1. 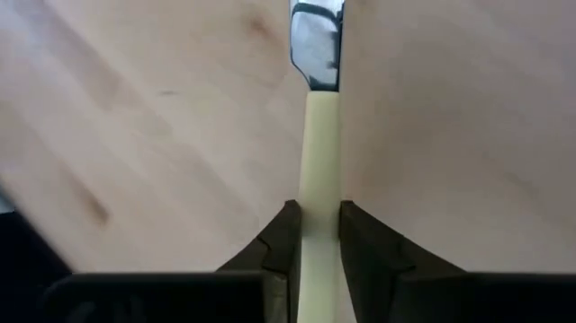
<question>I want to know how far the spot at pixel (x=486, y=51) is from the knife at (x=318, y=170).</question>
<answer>6.8 centimetres</answer>
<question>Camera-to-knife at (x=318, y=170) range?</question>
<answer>9.8 centimetres</answer>
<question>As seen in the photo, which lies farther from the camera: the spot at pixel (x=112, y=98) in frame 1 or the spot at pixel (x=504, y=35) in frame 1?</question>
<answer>The spot at pixel (x=112, y=98) in frame 1</answer>
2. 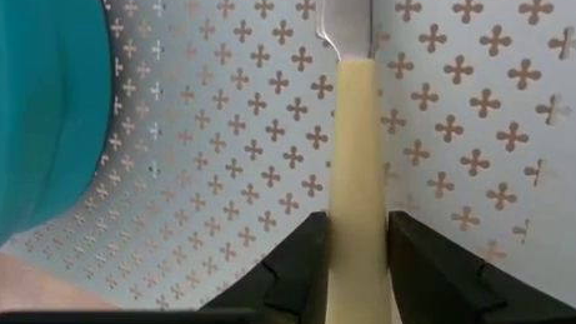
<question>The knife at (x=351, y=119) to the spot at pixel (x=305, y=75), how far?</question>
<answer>3.3 centimetres</answer>
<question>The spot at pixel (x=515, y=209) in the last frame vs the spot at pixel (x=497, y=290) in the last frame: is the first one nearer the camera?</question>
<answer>No</answer>
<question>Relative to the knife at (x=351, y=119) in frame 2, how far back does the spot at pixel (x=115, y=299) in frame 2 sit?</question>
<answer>9.1 centimetres</answer>
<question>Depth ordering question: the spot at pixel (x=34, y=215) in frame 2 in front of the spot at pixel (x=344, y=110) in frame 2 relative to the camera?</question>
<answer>No</answer>
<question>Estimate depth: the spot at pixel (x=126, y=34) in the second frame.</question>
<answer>16.4 centimetres</answer>
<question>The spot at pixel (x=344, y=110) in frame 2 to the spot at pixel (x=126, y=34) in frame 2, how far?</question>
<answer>10.7 centimetres</answer>
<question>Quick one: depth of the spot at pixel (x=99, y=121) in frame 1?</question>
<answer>18.4 centimetres</answer>
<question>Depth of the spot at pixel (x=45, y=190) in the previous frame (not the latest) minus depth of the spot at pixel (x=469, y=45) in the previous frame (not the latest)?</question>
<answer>14.1 centimetres</answer>
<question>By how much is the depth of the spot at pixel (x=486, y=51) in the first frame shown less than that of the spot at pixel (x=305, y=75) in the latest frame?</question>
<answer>3.3 centimetres</answer>
